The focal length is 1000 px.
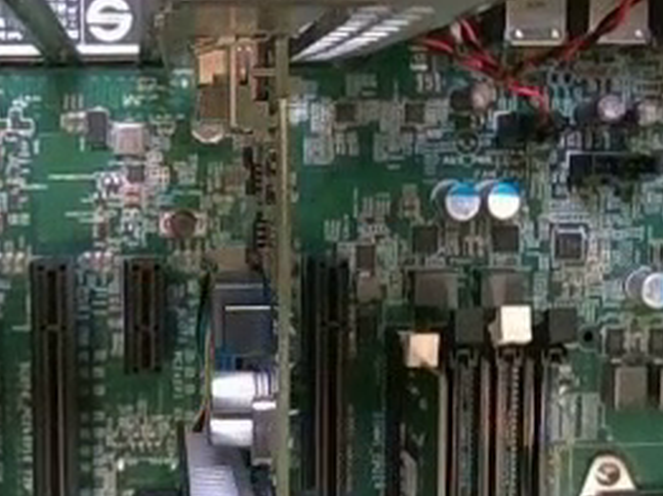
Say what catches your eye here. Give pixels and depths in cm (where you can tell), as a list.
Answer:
- motherboard [107, 251]: 22.2 cm
- upright gpu [274, 332]

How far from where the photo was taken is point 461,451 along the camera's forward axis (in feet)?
0.79

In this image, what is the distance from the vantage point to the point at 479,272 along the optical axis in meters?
0.24

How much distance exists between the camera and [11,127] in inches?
8.45

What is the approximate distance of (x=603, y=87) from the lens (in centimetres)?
23.9

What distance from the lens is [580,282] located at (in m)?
0.24

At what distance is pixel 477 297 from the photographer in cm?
23.8

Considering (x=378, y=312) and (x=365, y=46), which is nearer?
(x=365, y=46)

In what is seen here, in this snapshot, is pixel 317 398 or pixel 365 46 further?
pixel 317 398

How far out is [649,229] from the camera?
0.25 m

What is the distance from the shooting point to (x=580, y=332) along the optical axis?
0.24m

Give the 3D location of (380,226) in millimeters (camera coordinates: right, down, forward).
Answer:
(10, -5, 233)

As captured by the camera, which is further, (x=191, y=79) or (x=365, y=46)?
(x=191, y=79)

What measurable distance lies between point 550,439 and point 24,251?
0.424ft

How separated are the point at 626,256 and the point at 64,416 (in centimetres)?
13.4

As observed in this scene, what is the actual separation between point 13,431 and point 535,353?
0.387 ft

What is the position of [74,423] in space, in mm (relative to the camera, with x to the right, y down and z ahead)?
(-58, 40, 220)

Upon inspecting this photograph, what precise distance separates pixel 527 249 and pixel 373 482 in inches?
2.54
